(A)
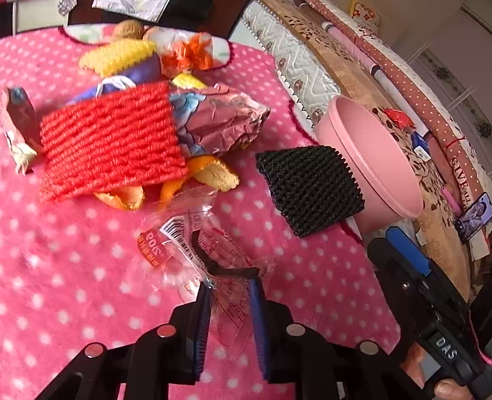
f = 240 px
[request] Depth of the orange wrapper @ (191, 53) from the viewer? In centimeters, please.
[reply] 19.5
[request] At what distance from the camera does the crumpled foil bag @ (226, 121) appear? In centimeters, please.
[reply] 16.5
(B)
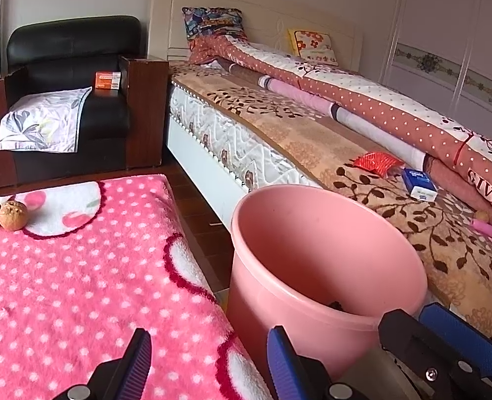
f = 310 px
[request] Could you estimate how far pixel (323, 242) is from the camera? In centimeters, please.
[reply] 42.7
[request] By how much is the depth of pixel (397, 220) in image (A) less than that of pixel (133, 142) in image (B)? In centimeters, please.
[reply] 107.3
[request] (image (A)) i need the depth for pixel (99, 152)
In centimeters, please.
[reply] 11.8
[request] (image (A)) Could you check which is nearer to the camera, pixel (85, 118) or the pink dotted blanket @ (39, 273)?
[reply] pink dotted blanket @ (39, 273)
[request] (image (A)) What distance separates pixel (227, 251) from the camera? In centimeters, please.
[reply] 14.0
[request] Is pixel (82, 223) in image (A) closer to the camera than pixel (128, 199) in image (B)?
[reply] Yes
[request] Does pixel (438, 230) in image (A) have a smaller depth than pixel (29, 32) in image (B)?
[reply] Yes
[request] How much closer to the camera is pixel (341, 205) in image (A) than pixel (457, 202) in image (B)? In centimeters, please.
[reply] 34.8
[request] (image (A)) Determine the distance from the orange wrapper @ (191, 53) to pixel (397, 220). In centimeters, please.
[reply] 31.6
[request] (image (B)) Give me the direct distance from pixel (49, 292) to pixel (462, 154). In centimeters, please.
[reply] 70.0
